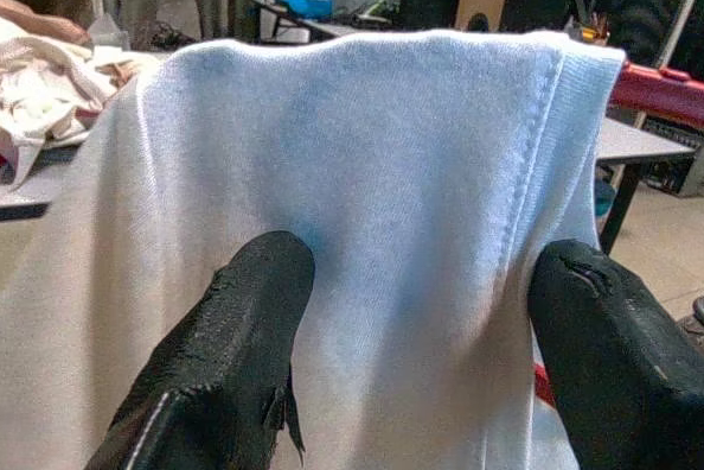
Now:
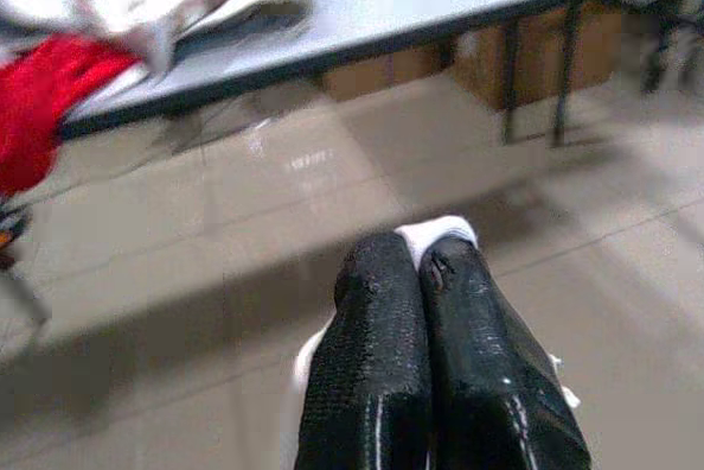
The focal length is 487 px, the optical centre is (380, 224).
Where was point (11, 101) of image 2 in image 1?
out of view
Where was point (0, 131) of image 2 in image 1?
out of view
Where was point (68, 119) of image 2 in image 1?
out of view
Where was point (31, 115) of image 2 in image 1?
out of view
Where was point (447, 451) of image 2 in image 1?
on the gripper
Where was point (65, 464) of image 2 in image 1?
out of view
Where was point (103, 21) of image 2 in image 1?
out of view
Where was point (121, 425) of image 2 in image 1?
out of view
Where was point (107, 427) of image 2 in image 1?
out of view
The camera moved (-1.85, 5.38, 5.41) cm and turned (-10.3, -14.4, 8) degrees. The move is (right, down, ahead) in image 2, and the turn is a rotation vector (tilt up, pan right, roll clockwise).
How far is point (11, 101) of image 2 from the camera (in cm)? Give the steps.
Match in image 1: out of view, so can't triangulate
Estimated depth ~ 39.0 cm
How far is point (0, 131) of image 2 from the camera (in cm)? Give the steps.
Match in image 1: out of view, so can't triangulate
Estimated depth ~ 38.2 cm
